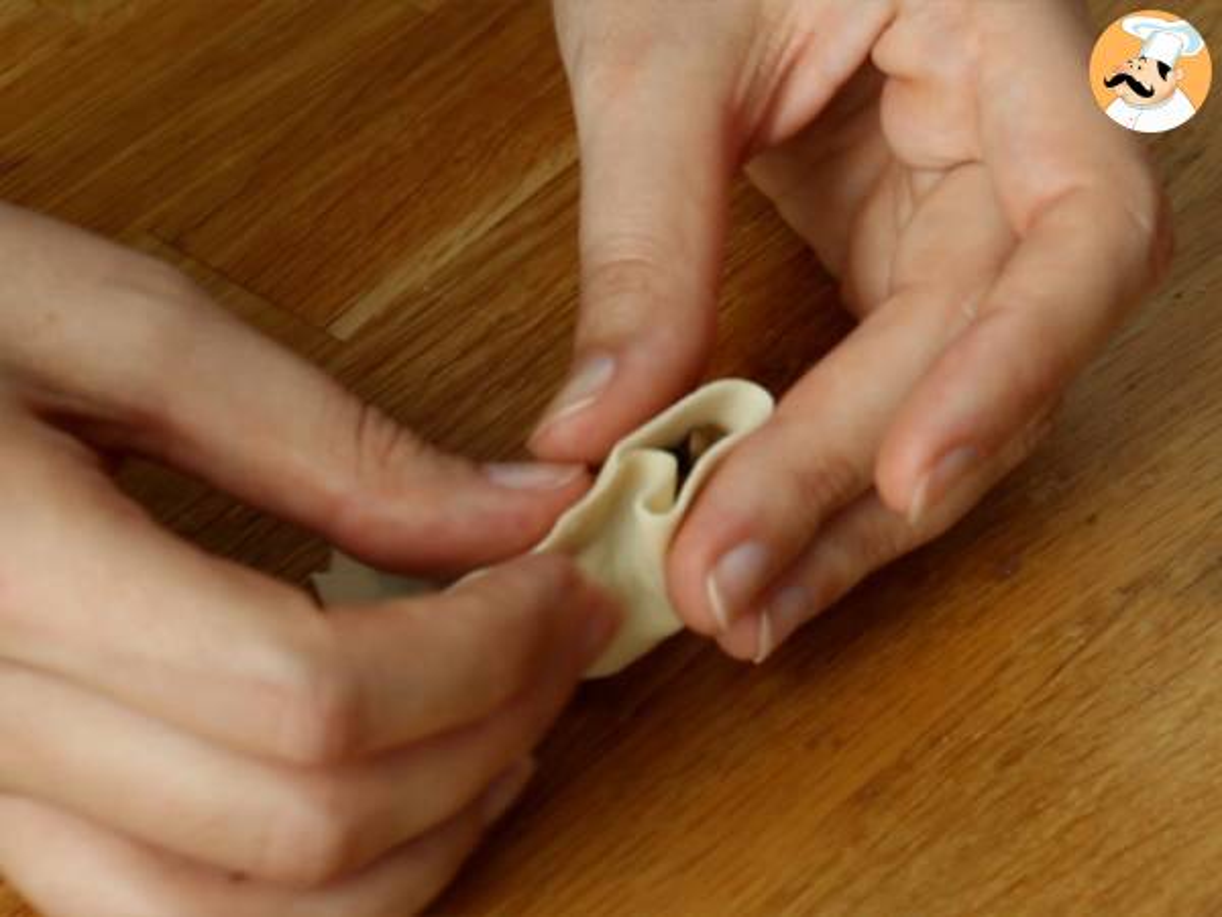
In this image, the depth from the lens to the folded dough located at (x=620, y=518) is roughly four hundred thirty-one millimetres.
